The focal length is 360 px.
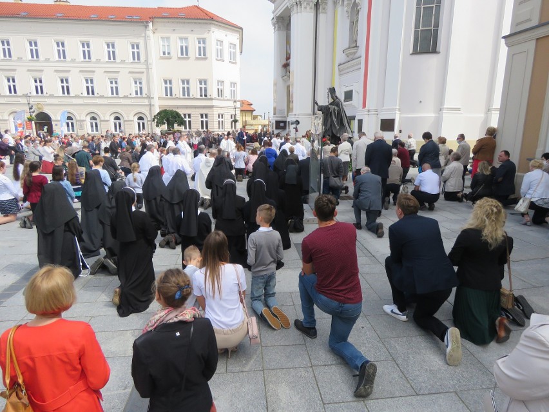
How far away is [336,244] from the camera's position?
3.20 meters

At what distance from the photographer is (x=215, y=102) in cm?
4391

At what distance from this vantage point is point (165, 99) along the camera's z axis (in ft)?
142

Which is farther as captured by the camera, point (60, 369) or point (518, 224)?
point (518, 224)

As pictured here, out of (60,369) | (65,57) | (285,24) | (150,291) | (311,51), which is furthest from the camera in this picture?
(65,57)

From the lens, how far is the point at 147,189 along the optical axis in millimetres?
7375

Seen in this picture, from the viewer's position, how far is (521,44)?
9625 mm

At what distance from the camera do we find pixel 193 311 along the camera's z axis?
2.30m

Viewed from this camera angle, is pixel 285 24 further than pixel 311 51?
Yes

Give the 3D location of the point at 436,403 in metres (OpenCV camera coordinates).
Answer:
(1.41, 1.72, 3.11)

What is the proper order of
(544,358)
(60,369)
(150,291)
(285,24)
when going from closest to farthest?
1. (544,358)
2. (60,369)
3. (150,291)
4. (285,24)

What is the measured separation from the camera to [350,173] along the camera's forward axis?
52.0ft

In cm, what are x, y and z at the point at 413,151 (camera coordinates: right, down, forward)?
(613, -242, 1578)

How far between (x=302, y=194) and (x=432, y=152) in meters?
4.53

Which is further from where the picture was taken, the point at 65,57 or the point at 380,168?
the point at 65,57

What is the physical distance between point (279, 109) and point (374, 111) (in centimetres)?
1876

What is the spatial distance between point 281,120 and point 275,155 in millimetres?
24404

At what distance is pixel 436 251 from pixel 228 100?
44.4 meters

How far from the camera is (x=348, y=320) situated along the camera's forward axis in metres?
3.39

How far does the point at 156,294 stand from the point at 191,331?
1.07 feet

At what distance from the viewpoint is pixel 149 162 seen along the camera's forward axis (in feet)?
33.7

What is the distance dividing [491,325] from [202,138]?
26.0 metres

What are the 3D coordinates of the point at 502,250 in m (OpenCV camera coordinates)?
(2.36, 0.46, 3.70)
